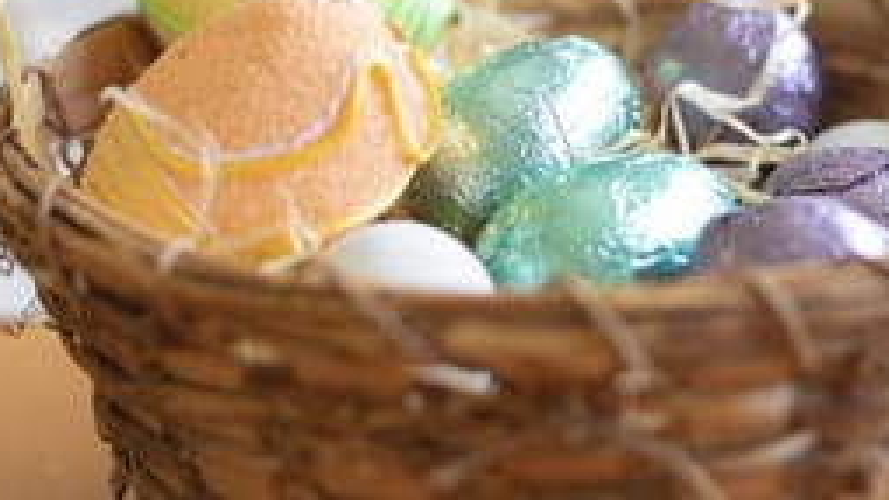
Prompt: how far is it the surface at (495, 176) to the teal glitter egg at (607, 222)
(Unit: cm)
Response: About 4.8 cm

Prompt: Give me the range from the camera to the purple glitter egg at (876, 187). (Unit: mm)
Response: About 651 mm

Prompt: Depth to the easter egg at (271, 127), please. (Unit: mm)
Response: About 638 mm

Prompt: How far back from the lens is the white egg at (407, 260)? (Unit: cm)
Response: About 61.9 cm

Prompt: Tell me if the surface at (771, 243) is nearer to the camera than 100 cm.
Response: Yep

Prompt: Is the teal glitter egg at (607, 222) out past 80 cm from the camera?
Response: Nope

